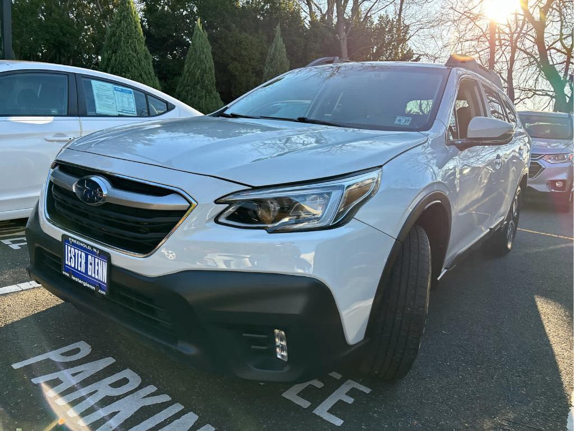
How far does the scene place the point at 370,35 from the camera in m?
27.0

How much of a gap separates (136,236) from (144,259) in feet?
0.37

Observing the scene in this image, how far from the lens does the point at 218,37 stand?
77.5ft

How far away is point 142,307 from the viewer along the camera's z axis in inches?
77.6

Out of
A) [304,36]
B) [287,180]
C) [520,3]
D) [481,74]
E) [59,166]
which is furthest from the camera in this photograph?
[304,36]

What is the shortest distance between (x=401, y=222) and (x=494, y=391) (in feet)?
3.44

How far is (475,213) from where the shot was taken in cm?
323

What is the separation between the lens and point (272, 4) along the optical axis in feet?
84.1

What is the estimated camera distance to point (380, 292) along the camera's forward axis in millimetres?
2027

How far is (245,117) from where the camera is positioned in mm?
3184

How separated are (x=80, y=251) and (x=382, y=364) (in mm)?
1407

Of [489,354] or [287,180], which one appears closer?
[287,180]

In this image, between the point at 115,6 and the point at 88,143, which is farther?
the point at 115,6

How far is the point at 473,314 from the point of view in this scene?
3.40 metres

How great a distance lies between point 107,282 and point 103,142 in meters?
0.71

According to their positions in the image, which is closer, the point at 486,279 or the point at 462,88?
the point at 462,88

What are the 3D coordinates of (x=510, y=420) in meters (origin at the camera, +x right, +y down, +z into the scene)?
(1.00, 0.92, 2.20)

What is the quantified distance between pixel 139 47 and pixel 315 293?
13116mm

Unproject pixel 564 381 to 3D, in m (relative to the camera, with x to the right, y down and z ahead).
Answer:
(1.46, 0.87, 2.57)

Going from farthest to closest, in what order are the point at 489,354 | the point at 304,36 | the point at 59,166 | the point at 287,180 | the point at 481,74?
the point at 304,36
the point at 481,74
the point at 489,354
the point at 59,166
the point at 287,180

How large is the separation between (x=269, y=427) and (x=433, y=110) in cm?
193

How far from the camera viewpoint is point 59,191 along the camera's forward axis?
233 cm

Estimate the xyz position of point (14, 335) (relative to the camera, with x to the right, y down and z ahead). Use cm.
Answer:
(-144, 63, 259)
